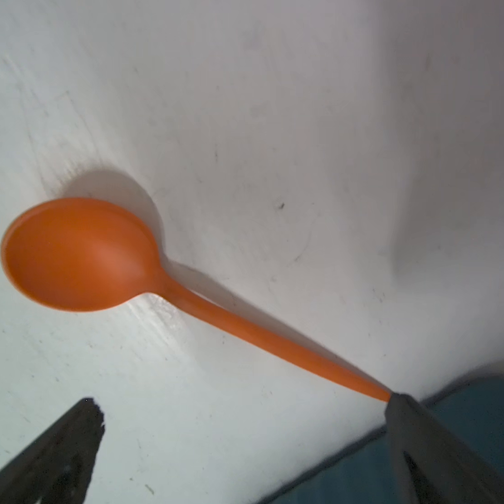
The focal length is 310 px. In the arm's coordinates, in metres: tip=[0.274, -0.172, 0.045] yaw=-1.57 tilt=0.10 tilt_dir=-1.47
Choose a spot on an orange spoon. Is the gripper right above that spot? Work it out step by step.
Orange spoon: at (81, 261)
Going straight down, the gripper lands at: (240, 330)
Error right in the image ~ -0.052 m
Error up in the image ~ 0.037 m
Image right, in the arm's axes = (cos(yaw), sin(yaw)) = (cos(-1.57), sin(-1.57)) = (0.001, -1.000)
Image up, in the arm's axes = (-sin(yaw), cos(yaw)) = (1.000, 0.001)
Move = error right * image right + error up * image up = -0.052 * (0.001, -1.000) + 0.037 * (1.000, 0.001) = (0.037, 0.052) m
Target = tip + move = (0.274, -0.172) + (0.037, 0.052) = (0.311, -0.120) m
Length of the move = sqrt(0.037**2 + 0.052**2) = 0.064 m
Lined up (within 0.02 m)? 0.064 >= 0.02, so no
